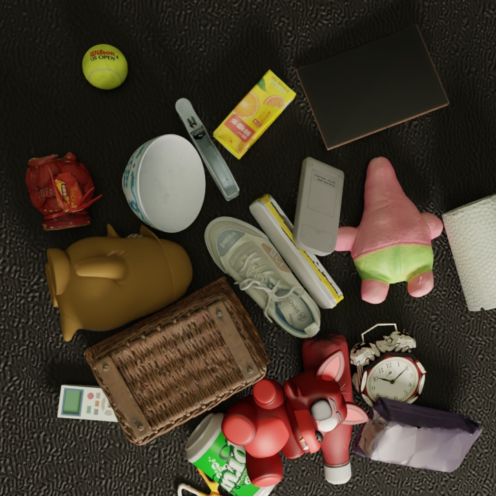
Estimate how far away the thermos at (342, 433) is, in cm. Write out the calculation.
Opposite edges: (323, 334), (338, 484)
True size across the line of sight ≈ 24.1 cm
Size in pixels = √((338 − 323)² + (484 − 334)²) = 151 px
Focal length ≈ 630 px
Distance from the camera = focal length × true size / size in pixels = 630 × 24.1 / 151 = 100.5 cm
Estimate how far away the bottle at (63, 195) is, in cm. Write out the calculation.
Opposite edges: (67, 152), (67, 228)
True size across the line of sight ≈ 11.2 cm
Size in pixels = 228 − 152 = 76 px
Distance from the camera = focal length × true size / size in pixels = 630 × 11.2 / 76 = 92.8 cm
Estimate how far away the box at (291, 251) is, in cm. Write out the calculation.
Opposite edges: (257, 199), (335, 306)
True size across the line of sight ≈ 21.0 cm
Size in pixels = √((335 − 257)² + (306 − 199)²) = 132 px
Distance from the camera = focal length × true size / size in pixels = 630 × 21.0 / 132 = 100.2 cm
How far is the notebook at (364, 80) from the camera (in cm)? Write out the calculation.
Opposite edges: (311, 110), (434, 64)
True size across the line of sight ≈ 21.0 cm
Size in pixels = √((434 − 311)² + (110 − 64)²) = 131 px
Distance from the camera = focal length × true size / size in pixels = 630 × 21.0 / 131 = 101.0 cm
